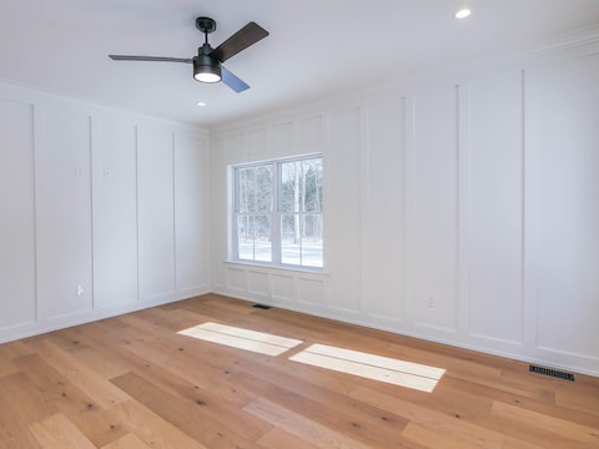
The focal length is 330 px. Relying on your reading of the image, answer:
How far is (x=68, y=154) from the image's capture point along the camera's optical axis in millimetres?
3994

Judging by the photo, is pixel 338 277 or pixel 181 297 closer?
pixel 338 277

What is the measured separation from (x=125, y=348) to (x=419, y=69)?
4.09 metres

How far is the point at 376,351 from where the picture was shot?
3239mm

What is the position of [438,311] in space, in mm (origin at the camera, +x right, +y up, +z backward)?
(1441, -900, -3439)

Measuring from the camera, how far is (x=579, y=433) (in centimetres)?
202

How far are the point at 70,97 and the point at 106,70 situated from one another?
109cm

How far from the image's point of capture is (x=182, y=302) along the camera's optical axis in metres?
5.05

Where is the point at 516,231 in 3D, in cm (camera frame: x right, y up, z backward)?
(197, -6, -303)

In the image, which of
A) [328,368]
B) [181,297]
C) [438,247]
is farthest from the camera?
[181,297]

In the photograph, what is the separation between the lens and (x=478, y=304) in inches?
127

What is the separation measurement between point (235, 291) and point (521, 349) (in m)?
3.86

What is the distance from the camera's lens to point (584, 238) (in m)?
2.75

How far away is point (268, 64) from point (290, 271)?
268 centimetres

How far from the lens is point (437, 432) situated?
2.04m

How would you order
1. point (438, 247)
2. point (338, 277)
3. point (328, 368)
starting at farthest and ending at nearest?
point (338, 277) > point (438, 247) > point (328, 368)

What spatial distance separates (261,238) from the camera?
205 inches

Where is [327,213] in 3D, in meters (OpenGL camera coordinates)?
(0.36, 0.14, -4.26)

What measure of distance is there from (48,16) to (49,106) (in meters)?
1.83

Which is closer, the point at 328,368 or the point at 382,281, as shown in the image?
the point at 328,368

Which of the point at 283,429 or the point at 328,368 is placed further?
the point at 328,368

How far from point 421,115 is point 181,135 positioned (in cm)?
359

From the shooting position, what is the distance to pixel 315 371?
2.85 m
